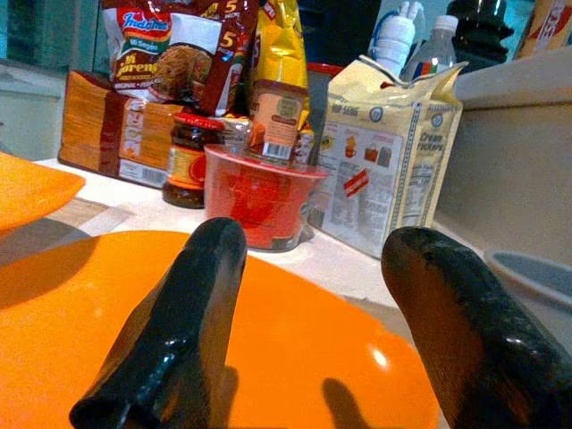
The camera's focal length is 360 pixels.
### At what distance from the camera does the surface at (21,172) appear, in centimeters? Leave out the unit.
25.4

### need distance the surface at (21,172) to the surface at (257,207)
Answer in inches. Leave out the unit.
7.4

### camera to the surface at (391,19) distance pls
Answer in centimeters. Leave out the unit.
62.7

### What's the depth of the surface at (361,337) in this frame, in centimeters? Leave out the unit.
21.7

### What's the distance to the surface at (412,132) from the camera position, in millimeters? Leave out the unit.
369

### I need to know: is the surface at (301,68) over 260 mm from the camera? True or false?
True.

